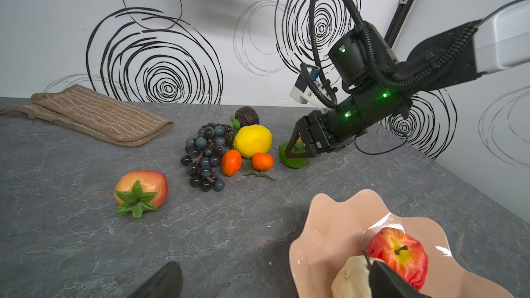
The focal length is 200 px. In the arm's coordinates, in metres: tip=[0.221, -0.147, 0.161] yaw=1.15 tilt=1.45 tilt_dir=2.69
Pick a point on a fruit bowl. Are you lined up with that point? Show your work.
Fruit bowl: pixel (342, 225)
Where the gripper would land if it went straight down: below the image
Offset right in the image ≈ 0.135 m
Offset up in the image ≈ 0.146 m
Image right, in the arm's axes = (cos(yaw), sin(yaw)) = (cos(1.15), sin(1.15)) = (0.408, 0.913)
Image up, in the arm's axes = (-sin(yaw), cos(yaw)) = (-0.913, 0.408)
Move = offset right × image right + offset up × image up = 0.135 × (0.408, 0.913) + 0.146 × (-0.913, 0.408) = (-0.078, 0.183) m
New position = tip + move = (0.221, -0.147) + (-0.078, 0.183) = (0.143, 0.036) m
Length of the move = √((-0.078)² + 0.183²) = 0.199 m
Lined up (within 0.02 m)? 0.199 ≥ 0.02, so no
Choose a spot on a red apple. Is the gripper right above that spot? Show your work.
Red apple: pixel (393, 246)
Where the gripper would land if it went straight down: below the image
Offset right in the image ≈ 0.166 m
Offset up in the image ≈ 0.093 m
Image right, in the arm's axes = (cos(yaw), sin(yaw)) = (cos(1.15), sin(1.15)) = (0.408, 0.913)
Image up, in the arm's axes = (-sin(yaw), cos(yaw)) = (-0.913, 0.408)
Move = offset right × image right + offset up × image up = 0.166 × (0.408, 0.913) + 0.093 × (-0.913, 0.408) = (-0.017, 0.190) m
New position = tip + move = (0.221, -0.147) + (-0.017, 0.190) = (0.204, 0.043) m
Length of the move = √((-0.017)² + 0.190²) = 0.191 m
Lined up (within 0.02 m)? 0.191 ≥ 0.02, so no
